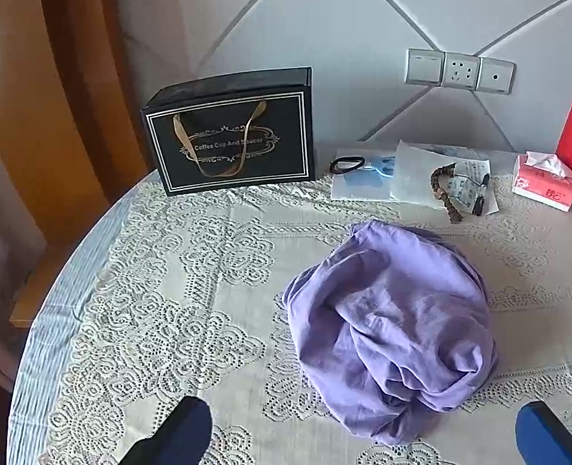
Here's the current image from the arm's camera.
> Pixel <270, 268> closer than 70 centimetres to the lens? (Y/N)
Y.
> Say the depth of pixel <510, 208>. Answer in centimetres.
55.3
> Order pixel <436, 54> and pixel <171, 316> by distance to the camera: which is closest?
pixel <171, 316>
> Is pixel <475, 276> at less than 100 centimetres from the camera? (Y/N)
Y.
